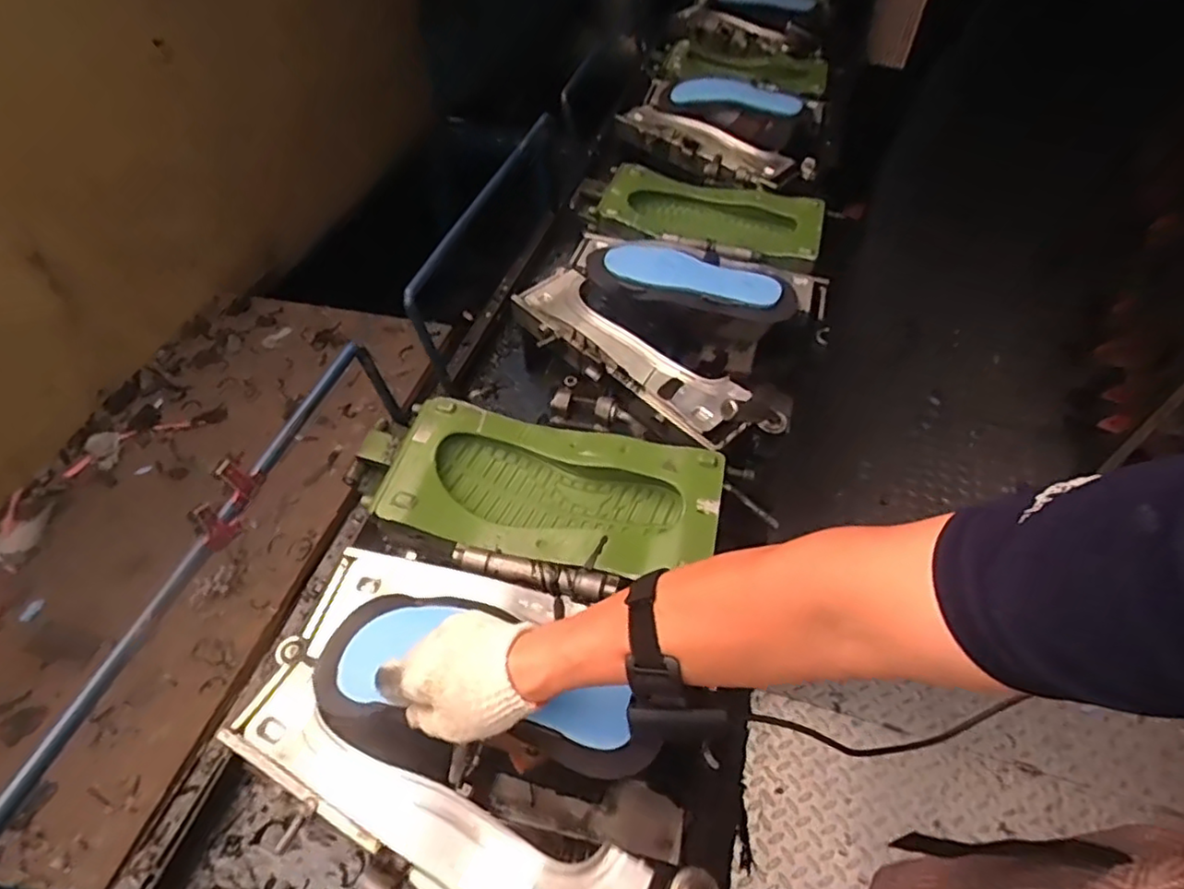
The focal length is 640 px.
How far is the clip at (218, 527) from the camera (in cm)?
54.8
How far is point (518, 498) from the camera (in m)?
0.654
